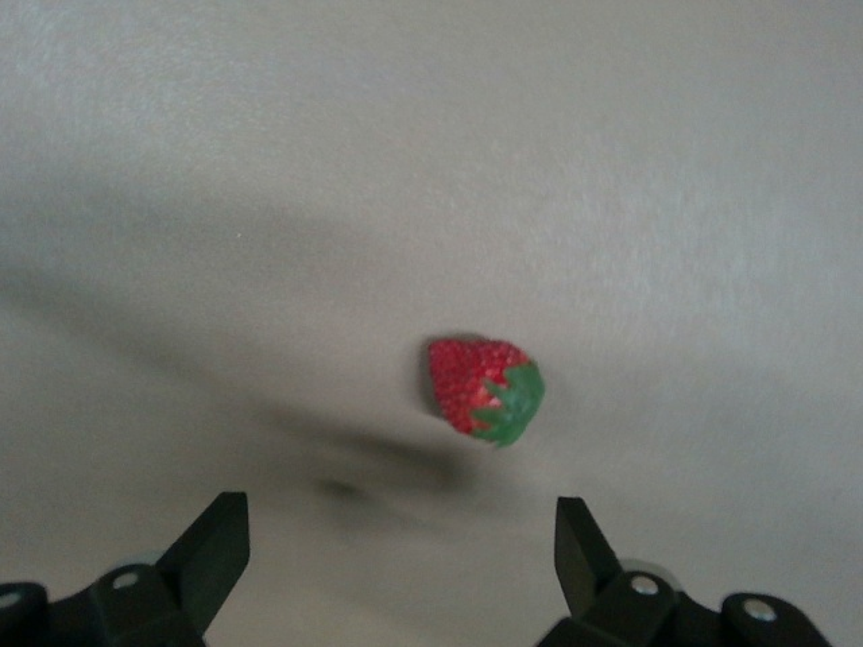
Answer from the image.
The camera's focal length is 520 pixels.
the strawberry_width: 32 millimetres.
